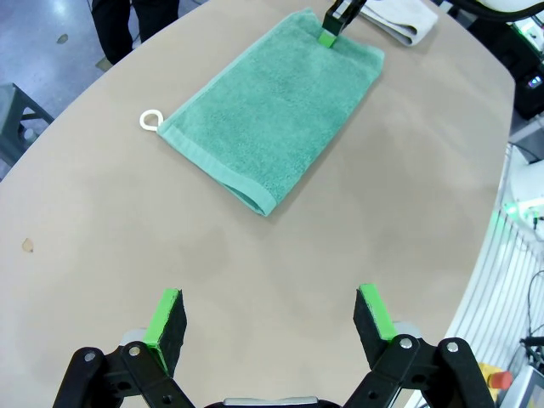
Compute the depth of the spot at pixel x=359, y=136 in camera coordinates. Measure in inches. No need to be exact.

16 inches.

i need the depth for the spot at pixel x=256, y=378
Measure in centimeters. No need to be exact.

30 centimeters.

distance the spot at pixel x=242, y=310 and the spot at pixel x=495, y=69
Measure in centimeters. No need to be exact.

78 centimeters.

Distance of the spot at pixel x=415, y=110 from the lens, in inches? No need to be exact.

17 inches.

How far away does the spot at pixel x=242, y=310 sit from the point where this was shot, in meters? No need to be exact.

0.31 meters.

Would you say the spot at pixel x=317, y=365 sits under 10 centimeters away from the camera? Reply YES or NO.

NO.

